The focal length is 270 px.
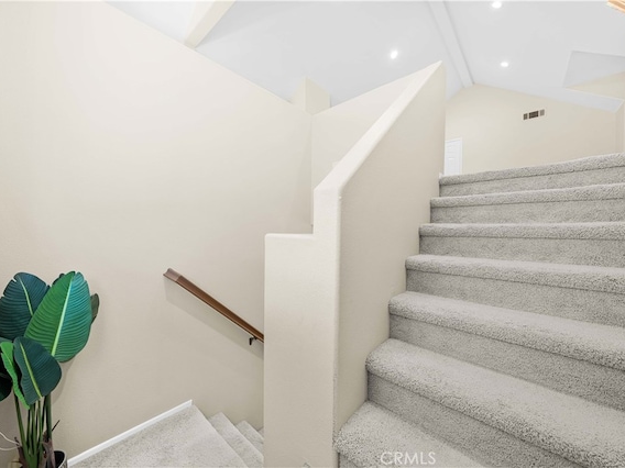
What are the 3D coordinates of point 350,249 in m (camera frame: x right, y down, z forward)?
(0.14, 0.06, 1.03)

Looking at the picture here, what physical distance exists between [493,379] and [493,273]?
444 millimetres

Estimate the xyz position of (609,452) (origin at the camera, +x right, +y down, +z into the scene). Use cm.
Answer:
(71, 52, 68)

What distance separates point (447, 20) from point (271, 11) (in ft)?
9.37

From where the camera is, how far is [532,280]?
3.73 feet

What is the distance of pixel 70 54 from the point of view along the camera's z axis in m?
1.47

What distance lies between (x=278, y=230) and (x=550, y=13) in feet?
13.6

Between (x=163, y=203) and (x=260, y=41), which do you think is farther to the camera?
(x=260, y=41)

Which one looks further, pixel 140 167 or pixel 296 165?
pixel 296 165

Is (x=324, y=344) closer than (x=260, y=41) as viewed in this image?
Yes

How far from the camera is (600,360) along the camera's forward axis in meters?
0.85

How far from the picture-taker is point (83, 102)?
1.52 m

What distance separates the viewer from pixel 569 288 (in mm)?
1070

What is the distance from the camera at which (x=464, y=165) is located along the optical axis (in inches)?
228

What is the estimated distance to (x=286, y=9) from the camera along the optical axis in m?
2.98

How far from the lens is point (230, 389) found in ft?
7.58

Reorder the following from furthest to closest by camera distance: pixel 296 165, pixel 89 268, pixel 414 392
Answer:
pixel 296 165, pixel 89 268, pixel 414 392

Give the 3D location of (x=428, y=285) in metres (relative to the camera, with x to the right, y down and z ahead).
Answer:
(0.59, 0.26, 1.42)

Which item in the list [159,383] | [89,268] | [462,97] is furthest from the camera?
[462,97]

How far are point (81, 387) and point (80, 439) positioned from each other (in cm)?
30

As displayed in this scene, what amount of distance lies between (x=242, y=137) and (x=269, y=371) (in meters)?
1.86

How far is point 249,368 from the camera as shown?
245 centimetres

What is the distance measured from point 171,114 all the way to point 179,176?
0.43m
